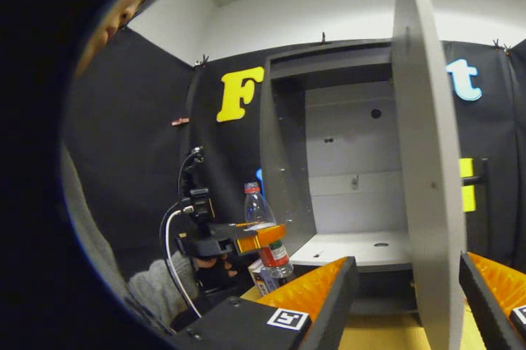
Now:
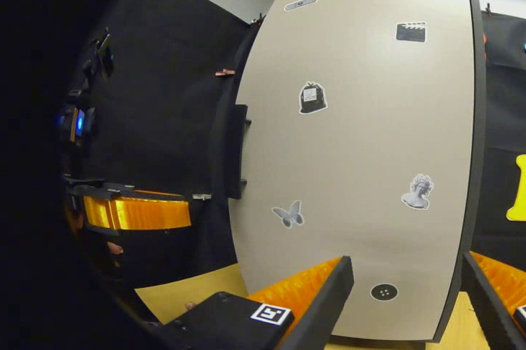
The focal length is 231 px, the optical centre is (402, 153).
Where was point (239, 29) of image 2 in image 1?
[185, 73]
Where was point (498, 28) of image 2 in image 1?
hidden
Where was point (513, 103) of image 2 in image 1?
hidden
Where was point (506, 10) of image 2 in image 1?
hidden
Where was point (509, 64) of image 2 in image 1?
hidden
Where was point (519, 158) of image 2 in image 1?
hidden
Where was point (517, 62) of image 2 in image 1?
hidden
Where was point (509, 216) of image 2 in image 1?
hidden
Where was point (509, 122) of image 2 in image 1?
hidden
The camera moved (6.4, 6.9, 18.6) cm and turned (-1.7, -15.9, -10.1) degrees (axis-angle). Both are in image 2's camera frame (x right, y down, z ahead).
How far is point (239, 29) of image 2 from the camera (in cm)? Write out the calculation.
Same point in image 1: (185, 73)
Lens distortion: too large to triangulate
Depth ≈ 87.1 cm
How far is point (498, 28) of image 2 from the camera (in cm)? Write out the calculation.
Same point in image 1: hidden, so can't triangulate
Depth ≈ 86.6 cm
